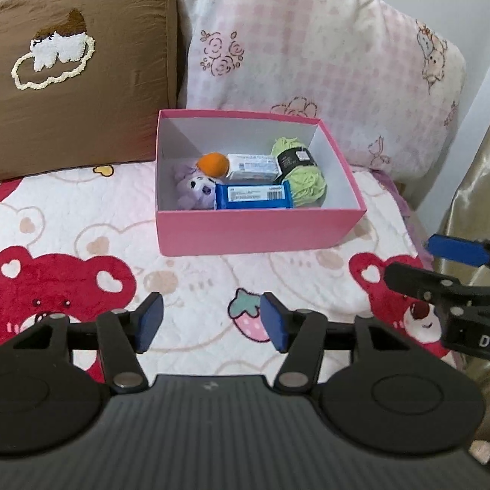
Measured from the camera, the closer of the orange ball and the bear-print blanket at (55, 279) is the bear-print blanket.
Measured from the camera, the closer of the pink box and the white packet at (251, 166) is the pink box.
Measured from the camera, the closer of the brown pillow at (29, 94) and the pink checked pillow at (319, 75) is the brown pillow.
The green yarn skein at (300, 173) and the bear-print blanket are 0.400 meters apart.
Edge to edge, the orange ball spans 0.048 meters.
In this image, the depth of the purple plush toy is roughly 0.417 meters.
